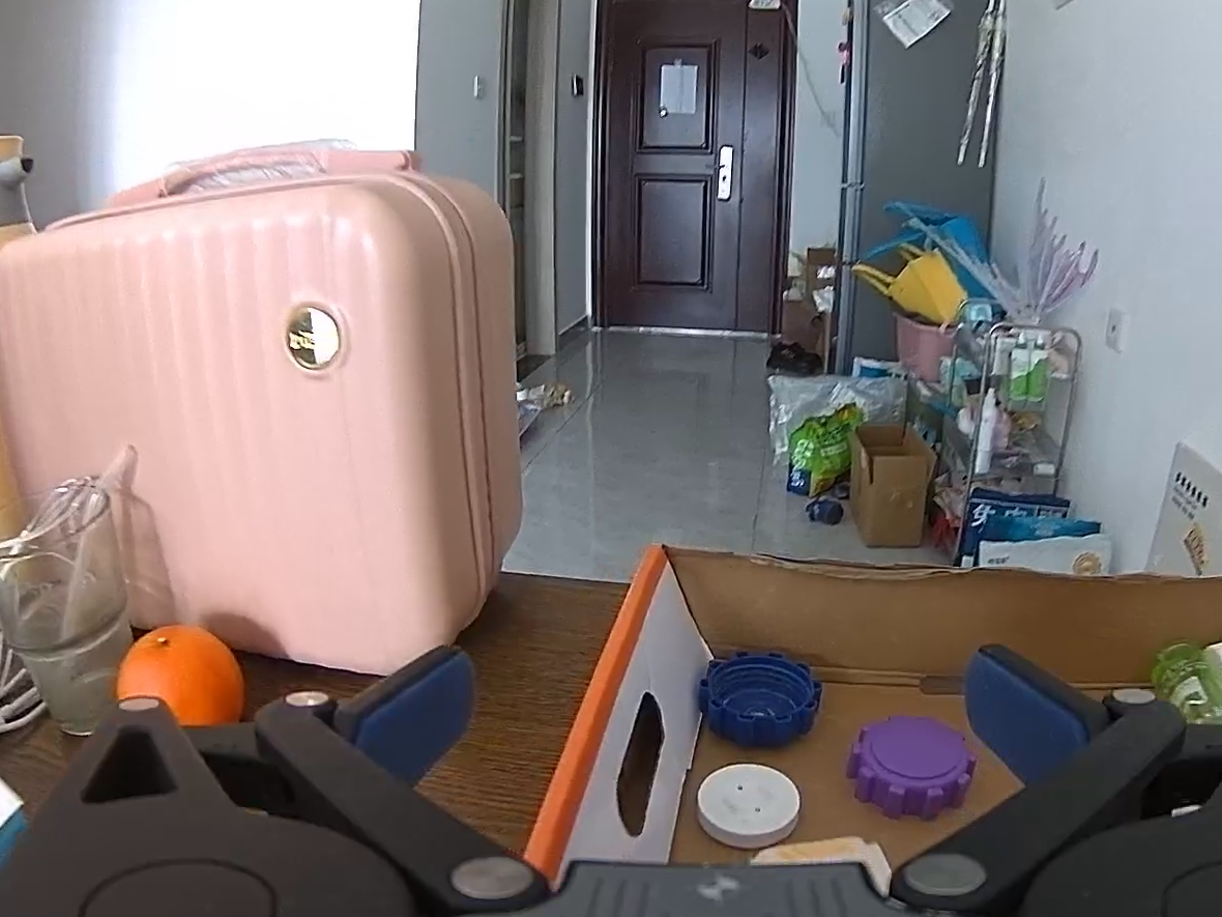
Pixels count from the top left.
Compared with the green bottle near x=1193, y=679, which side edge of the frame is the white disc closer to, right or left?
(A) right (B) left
B
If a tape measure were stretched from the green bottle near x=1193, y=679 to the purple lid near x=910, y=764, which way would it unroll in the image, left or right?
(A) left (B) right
A
